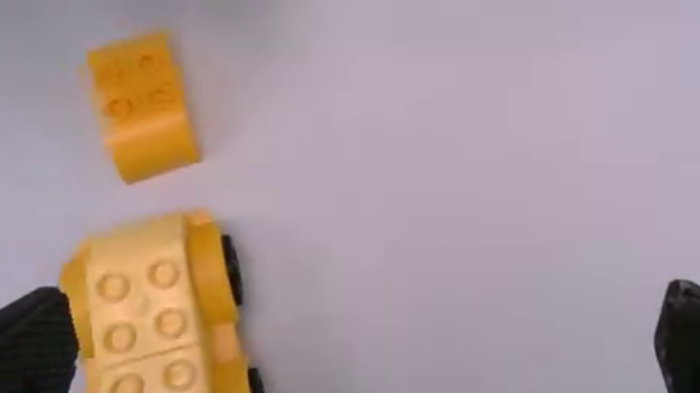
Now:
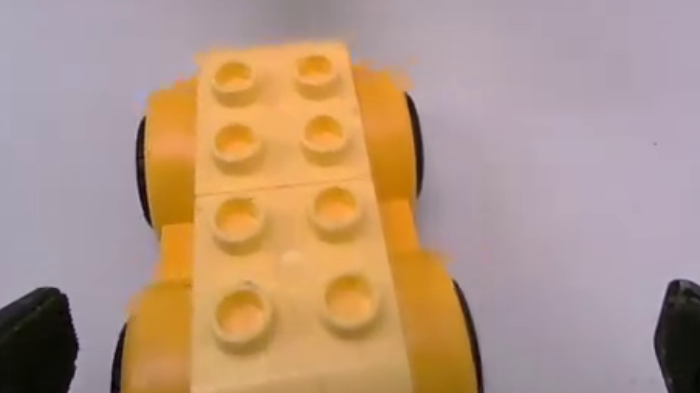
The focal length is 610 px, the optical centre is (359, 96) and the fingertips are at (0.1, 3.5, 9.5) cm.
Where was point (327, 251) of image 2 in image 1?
out of view
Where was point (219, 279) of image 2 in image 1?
out of view
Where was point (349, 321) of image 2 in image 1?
out of view
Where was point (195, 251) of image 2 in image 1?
out of view
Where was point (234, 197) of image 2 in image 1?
[119, 374]
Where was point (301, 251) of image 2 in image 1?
out of view
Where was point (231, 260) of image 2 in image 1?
out of view
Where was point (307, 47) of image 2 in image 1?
[154, 249]
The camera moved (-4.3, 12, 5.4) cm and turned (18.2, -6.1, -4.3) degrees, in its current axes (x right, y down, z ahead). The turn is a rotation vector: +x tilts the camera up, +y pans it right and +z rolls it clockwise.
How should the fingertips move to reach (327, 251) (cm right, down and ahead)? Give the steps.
Match in image 1: out of view, so can't triangulate
Depth ≈ 10.1 cm
Right of the camera = (x - centre x) * depth / focal length = (327 - 359) * 10.1 / 610 = -0.5 cm
Down from the camera = (y - centre y) * depth / focal length = (251 - 96) * 10.1 / 610 = 2.6 cm
Offset = (right, down, depth) - fingertips = (-0.5, 2.6, 10.1) - (0.1, 3.5, 9.5) = (-0.6, -0.9, 0.6) cm
Is that point where the fingertips would close? maybe
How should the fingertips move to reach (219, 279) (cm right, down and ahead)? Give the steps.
Match in image 1: out of view, so can't triangulate
Depth ≈ 9.7 cm
Right of the camera = (x - centre x) * depth / focal length = (219 - 359) * 9.7 / 610 = -2.2 cm
Down from the camera = (y - centre y) * depth / focal length = (279 - 96) * 9.7 / 610 = 2.9 cm
Offset = (right, down, depth) - fingertips = (-2.2, 2.9, 9.7) - (0.1, 3.5, 9.5) = (-2.3, -0.6, 0.2) cm
Is that point where the fingertips would close? maybe
